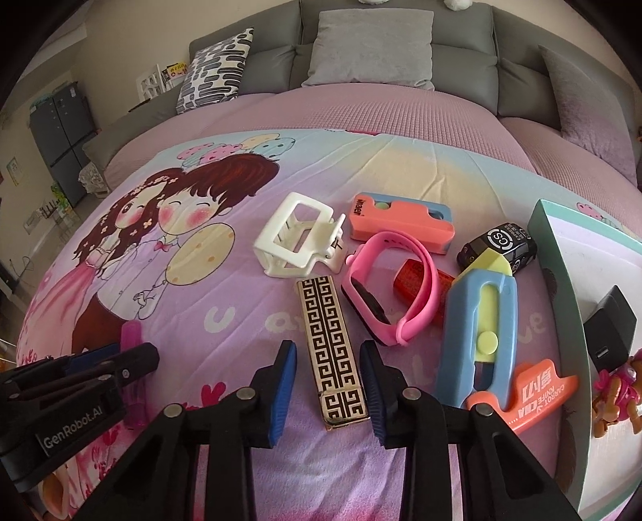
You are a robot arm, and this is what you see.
Depth reading at pixel (387, 179)? Report lengths in centimeters. Answer in JSON.
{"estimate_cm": 20.5}

farther from camera: pixel (357, 135) than pixel (342, 471)? Answer in JSON.
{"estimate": true}

Judging by depth only, is pixel (344, 120) nearer to the viewer than pixel (372, 261)? Answer in JSON.
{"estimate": false}

I'd like the distance from the camera to pixel (135, 238). Report lengths in centimeters. Answer in JSON.
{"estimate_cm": 21.1}

What depth would a depth sensor at the camera report for pixel (501, 361)? Report lengths in centimeters. Answer in JSON.
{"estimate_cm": 8.4}

I want to know how far pixel (344, 120) is from pixel (135, 238). Report lengths in centimeters. Answer in JSON.
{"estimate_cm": 35.4}

